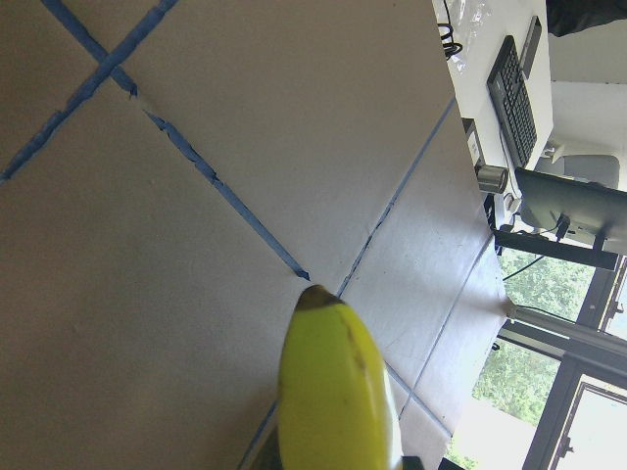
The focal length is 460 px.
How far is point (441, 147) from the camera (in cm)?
73.8
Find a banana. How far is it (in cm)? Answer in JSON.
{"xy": [338, 423], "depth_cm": 12.0}
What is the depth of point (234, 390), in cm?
49.8
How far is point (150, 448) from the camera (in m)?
0.428
